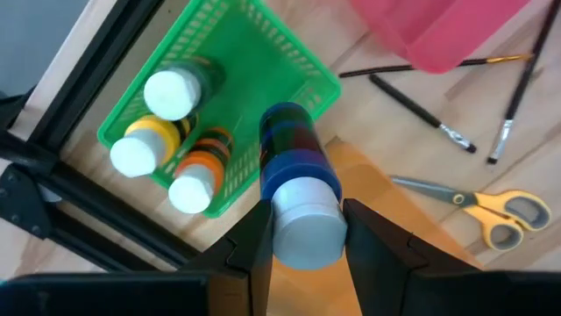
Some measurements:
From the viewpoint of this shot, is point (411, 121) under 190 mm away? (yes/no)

no

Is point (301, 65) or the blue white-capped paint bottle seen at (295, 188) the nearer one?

blue white-capped paint bottle seen at (295, 188)

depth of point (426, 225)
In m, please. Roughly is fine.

0.32

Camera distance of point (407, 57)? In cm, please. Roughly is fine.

19

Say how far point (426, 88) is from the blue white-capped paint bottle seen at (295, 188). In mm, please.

217

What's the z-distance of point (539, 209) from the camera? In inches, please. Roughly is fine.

12

